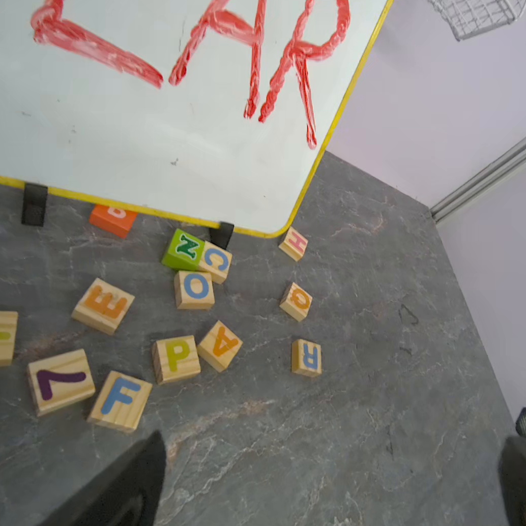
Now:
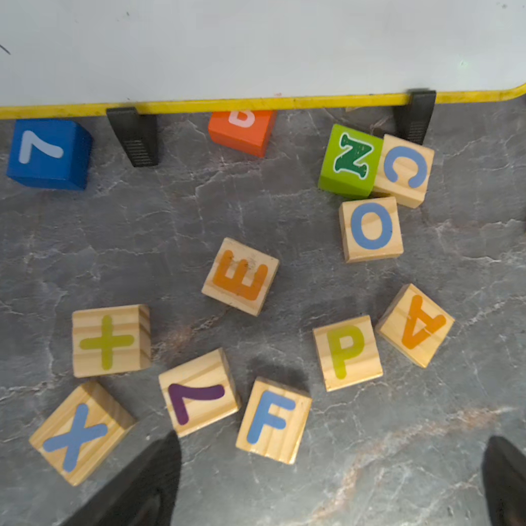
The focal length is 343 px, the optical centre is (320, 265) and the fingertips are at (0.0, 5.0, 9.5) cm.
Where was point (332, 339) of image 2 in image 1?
[169, 347]
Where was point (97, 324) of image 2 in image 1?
out of view
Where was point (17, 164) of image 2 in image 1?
out of view
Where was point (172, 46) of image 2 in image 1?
[88, 164]
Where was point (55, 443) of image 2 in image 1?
out of view
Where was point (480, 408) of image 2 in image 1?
[257, 400]
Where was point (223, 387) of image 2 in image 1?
[84, 374]
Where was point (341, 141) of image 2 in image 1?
[180, 238]
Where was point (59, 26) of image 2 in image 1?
[16, 132]
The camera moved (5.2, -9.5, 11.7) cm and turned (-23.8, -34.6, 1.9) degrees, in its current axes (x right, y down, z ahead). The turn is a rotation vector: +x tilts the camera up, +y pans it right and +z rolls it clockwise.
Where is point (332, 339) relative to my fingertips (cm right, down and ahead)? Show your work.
In image 1: (169, 347)
Lens distortion: small
Without the rotation = (169, 347) rotated by (23.8, 34.6, -1.9) degrees = (389, 198)
Disparity in y = 198 − 339 = -141 px
Pixels from centre = 198 − 265 = -67 px
Depth = (focal length × move down − pixels from centre × move ahead) / disparity = (343 × (-9.5) − (-67) × 11.7) / (-141) = (-3258.5 − (-783.9)) / (-141) = -2474.6 / (-141) = 17.6 cm
Right of the camera ≈ 0.6 cm
Down from the camera ≈ 3.6 cm
Offset = (right, down, depth) − fingertips = (0.6, 3.6, 17.6) − (0.0, 5.0, 9.5) = (0.6, -1.4, 8.1) cm
Is that point where the fingertips would close? no
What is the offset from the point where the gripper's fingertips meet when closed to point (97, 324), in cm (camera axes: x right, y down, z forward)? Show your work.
In image 1: out of view, so can't triangulate
Depth by eye ≈ 16.2 cm
Right of the camera ≈ -10.5 cm
Down from the camera ≈ 2.6 cm
Offset = (right, down, depth) − fingertips = (-10.5, 2.6, 16.2) − (0.0, 5.0, 9.5) = (-10.5, -2.4, 6.7) cm
Is that point where the fingertips would close? no
